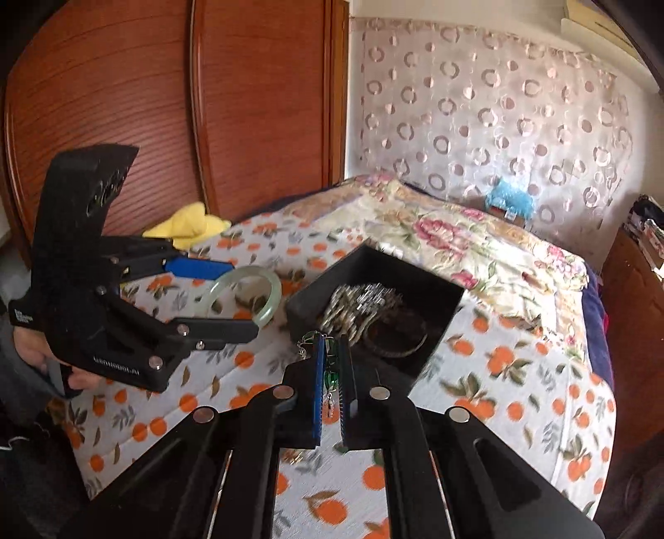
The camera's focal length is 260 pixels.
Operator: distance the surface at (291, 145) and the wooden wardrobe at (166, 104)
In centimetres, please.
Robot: around 62.1 cm
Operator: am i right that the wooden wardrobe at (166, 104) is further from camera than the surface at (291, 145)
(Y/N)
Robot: N
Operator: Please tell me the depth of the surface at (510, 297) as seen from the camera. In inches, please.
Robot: around 27.2 in
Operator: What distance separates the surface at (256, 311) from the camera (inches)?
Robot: around 11.3 in
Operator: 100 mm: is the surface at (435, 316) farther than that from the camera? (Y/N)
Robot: Y
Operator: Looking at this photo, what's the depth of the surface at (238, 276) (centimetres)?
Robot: around 20.6 cm
